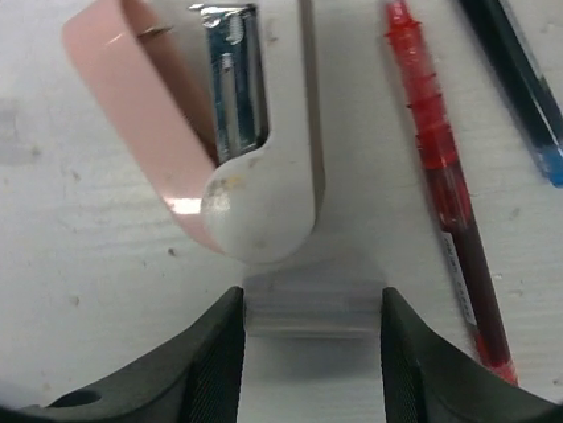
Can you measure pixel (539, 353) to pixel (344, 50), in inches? 4.2 inches.
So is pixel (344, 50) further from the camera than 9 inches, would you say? No.
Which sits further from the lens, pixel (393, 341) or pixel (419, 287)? Pixel (419, 287).
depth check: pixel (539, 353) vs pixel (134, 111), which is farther Pixel (539, 353).
